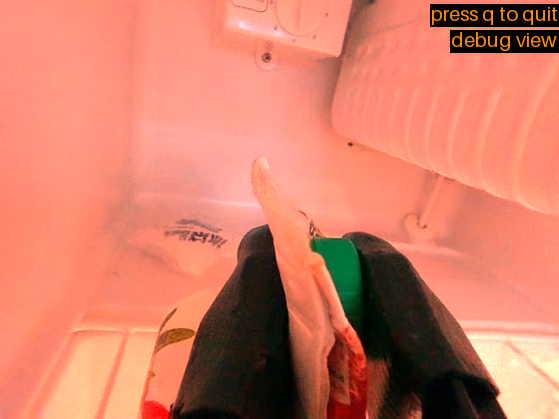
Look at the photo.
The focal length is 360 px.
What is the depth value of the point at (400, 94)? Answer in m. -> 0.181 m
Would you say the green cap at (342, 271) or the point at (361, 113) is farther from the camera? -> the point at (361, 113)
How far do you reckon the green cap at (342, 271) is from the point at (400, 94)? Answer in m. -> 0.141 m
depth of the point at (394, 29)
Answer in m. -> 0.195 m
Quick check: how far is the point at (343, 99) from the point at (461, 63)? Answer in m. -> 0.108 m
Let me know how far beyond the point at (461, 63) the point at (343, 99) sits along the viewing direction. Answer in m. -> 0.103 m
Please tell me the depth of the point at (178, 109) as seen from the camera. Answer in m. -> 0.250 m
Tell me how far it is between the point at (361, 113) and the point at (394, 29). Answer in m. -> 0.049 m
